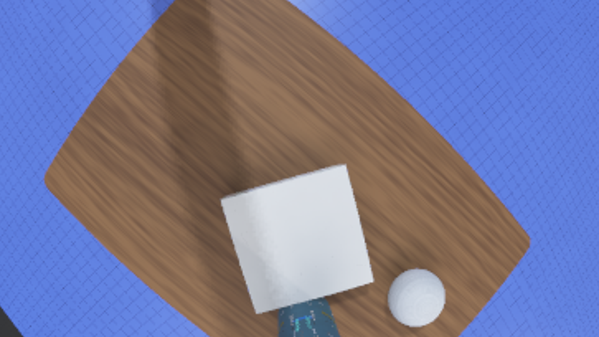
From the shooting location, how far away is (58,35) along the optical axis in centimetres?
31.5

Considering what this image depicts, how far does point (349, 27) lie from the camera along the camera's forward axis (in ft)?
1.092

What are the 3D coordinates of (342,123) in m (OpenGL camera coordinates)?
(0.041, 0.044, -0.334)

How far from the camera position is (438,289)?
0.955ft

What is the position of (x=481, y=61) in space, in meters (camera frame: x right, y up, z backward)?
(0.199, 0.120, -0.342)

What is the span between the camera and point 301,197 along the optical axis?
29.5 centimetres

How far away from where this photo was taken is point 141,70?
322 mm

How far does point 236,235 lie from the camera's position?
29.3 centimetres

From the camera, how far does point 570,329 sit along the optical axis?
1.173 ft

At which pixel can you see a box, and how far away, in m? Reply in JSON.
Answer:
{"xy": [299, 238], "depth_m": 0.296}

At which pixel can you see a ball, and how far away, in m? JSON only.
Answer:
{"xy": [416, 298], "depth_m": 0.286}

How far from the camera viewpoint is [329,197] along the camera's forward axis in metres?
0.297
